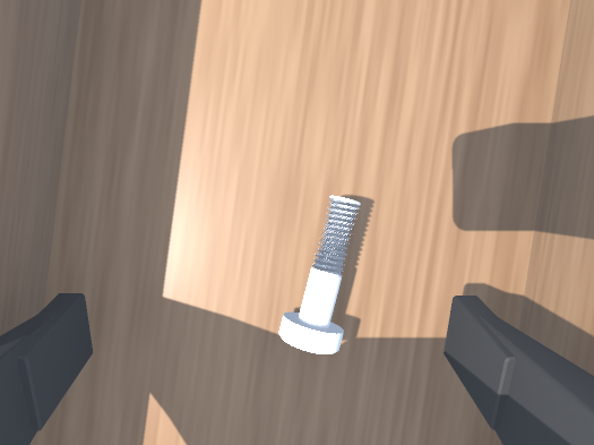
- Depth of the bolt at 323,287 from the viewer, in centimeters?
= 12.5
- Is the surface at 385,340 at a shallower depth than the surface at 28,190? Reply YES or NO.
= NO
- The bin at 225,178 is how far from the bolt at 323,287, in centimeters?
= 4.6
- What depth does the camera see the bin at 225,178 at, in centimeters?
= 13.6
- How far from the camera would you say the surface at 310,65 is, in centimeters?
= 13.7
- The surface at 267,385 is how far from the camera, in centimeters?
= 13.8
- The surface at 579,41 is how far from the camera, in centimeters?
= 13.6
- Length of the straight line joining the surface at 310,65 and the surface at 493,199, in centimeters?
= 7.4
